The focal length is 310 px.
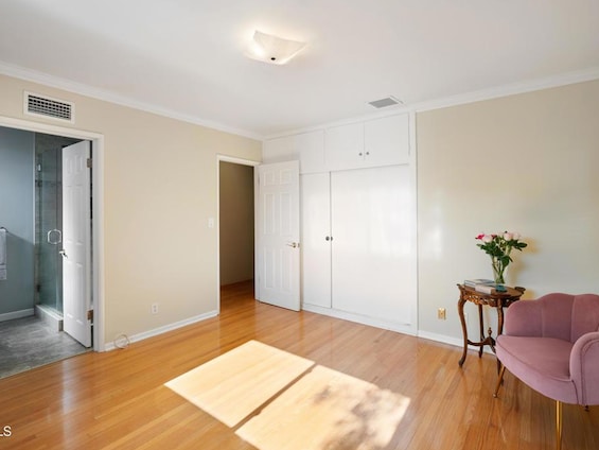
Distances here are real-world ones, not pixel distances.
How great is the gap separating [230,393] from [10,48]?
9.71ft

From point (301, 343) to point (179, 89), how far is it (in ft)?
9.21

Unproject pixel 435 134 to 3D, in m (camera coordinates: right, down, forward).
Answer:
(1.44, -0.96, 3.30)

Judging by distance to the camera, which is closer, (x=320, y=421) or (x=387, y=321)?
(x=320, y=421)

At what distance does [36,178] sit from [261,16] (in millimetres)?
3942

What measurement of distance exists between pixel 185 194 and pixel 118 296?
1.33 meters

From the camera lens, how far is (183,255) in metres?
3.83

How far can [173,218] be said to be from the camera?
12.2 feet

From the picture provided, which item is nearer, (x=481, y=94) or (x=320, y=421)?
(x=320, y=421)

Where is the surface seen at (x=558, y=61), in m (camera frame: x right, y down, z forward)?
(2.02, -1.28, 2.42)

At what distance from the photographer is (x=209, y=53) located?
2336 millimetres

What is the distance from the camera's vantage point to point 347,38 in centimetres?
212

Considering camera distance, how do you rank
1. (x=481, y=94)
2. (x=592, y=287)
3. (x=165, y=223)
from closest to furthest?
(x=592, y=287), (x=481, y=94), (x=165, y=223)

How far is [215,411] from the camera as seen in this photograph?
2161 millimetres

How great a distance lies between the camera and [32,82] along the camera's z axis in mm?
2656

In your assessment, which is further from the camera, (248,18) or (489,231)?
(489,231)

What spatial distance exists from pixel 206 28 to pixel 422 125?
237 cm

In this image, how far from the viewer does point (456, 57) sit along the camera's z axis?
238 cm

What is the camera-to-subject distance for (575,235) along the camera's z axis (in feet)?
8.57

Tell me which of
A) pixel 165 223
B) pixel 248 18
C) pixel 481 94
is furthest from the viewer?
pixel 165 223

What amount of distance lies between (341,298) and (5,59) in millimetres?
3948

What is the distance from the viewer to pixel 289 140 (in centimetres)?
454

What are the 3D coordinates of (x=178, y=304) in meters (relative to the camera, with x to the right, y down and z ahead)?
(-1.44, 0.94, 3.76)
